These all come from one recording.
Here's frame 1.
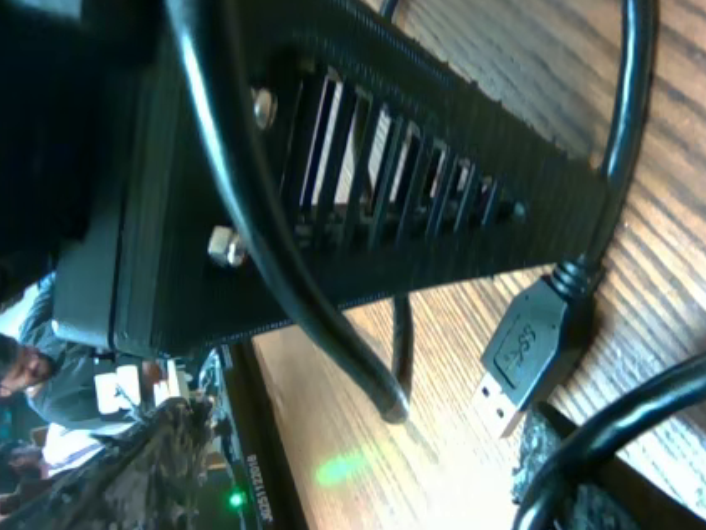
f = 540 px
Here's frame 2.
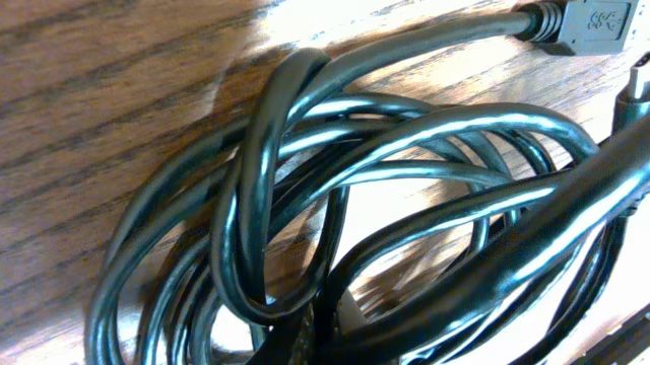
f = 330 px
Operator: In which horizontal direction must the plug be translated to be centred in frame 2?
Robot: Left
